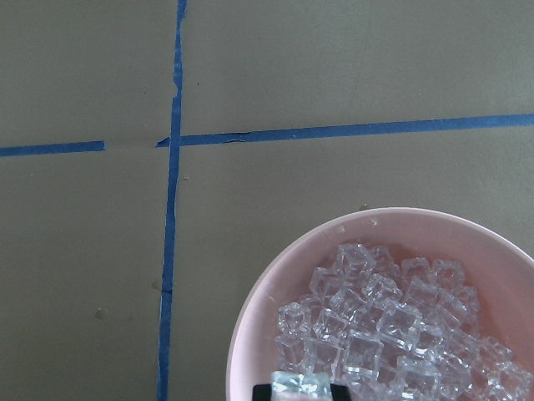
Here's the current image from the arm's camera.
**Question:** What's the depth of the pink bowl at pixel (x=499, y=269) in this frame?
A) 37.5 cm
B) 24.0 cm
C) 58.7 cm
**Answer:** B

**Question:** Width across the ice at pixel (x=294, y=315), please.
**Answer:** 2.2 cm.

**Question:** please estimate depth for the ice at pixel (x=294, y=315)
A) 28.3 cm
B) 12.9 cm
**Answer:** A

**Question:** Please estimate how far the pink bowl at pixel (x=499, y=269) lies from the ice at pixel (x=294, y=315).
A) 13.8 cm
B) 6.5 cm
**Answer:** A

